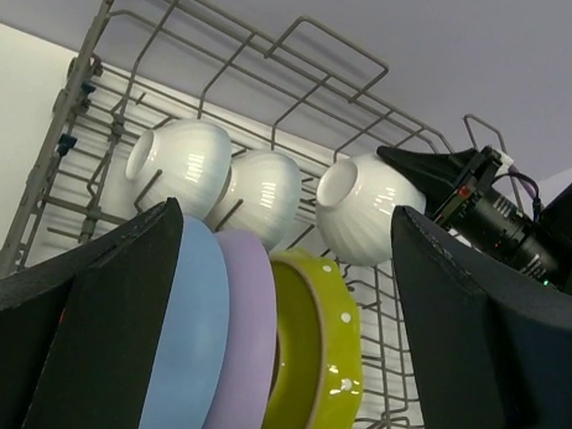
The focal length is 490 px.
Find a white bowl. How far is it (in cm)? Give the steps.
Pixel: (359, 191)
Opposite edges: (331, 248), (393, 169)
Span in the image = sqrt((393 - 331)^2 + (248 - 169)^2) = 100 px
True span ≈ 9.7 cm
Depth = focal length * true span / span in the image = 490 * 9.7 / 100 = 47.5 cm
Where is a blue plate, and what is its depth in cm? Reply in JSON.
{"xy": [191, 346], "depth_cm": 26.5}
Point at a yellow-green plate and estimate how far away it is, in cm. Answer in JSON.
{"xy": [318, 382], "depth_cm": 30.6}
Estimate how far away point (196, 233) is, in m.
0.32
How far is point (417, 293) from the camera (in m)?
0.12
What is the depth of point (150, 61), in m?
0.57
